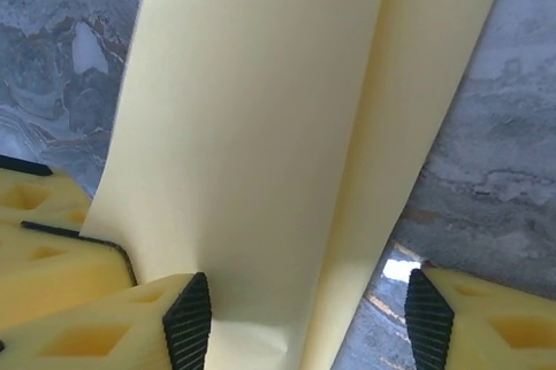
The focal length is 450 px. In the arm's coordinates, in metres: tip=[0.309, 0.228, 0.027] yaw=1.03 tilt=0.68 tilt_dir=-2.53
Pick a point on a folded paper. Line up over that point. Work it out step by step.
Folded paper: at (280, 76)
Spot straight below the gripper: (332, 274)
Offset right in the image ~ -0.009 m
Offset up in the image ~ 0.045 m
Image right, in the arm's axes = (cos(yaw), sin(yaw)) = (cos(1.03), sin(1.03)) = (0.515, 0.857)
Image up, in the arm's axes = (-sin(yaw), cos(yaw)) = (-0.857, 0.515)
Move = offset right * image right + offset up * image up = -0.009 * (0.515, 0.857) + 0.045 * (-0.857, 0.515) = (-0.043, 0.015) m
Goal = tip + move = (0.309, 0.228) + (-0.043, 0.015) = (0.266, 0.243) m
Length of the move = sqrt((-0.043)**2 + 0.015**2) = 0.046 m
Already lined up (within 0.02 m)? 0.046 >= 0.02, so no
